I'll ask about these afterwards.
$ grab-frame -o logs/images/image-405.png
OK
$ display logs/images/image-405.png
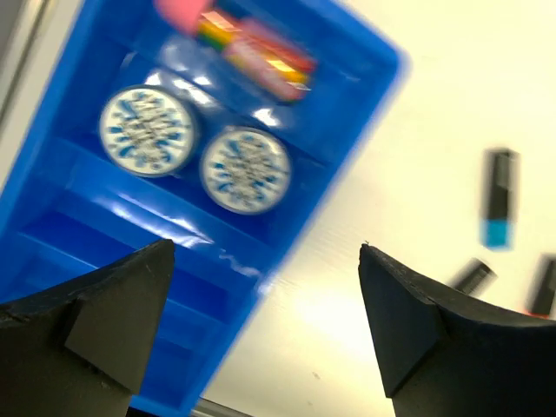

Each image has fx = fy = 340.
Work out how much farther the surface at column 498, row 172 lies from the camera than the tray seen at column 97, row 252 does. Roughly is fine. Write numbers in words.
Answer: Two inches.
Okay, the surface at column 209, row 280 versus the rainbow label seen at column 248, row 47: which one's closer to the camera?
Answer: The rainbow label seen at column 248, row 47.
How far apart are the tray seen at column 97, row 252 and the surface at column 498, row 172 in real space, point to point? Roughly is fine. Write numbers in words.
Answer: Fifteen inches.
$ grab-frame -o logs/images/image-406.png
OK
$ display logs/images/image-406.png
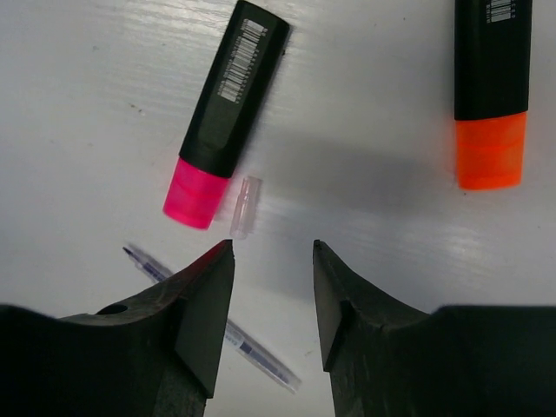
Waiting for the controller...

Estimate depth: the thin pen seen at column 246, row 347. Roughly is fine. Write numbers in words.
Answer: Nine inches.
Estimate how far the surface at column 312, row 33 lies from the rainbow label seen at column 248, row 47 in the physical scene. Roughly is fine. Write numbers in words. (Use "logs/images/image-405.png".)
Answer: Two inches.
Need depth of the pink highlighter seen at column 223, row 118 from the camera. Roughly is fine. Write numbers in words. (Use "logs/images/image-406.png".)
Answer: Six inches.
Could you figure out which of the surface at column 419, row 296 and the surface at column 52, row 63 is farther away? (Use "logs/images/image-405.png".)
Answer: The surface at column 52, row 63.
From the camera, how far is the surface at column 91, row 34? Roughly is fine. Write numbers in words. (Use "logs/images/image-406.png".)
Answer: Six inches.
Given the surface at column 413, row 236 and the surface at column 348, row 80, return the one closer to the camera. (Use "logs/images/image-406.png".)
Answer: The surface at column 348, row 80.
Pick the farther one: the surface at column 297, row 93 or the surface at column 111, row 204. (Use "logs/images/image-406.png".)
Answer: The surface at column 111, row 204.
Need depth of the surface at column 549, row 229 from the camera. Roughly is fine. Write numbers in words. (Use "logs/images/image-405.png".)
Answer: Fifteen inches.
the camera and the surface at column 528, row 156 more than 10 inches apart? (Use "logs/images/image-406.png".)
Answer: Nope.
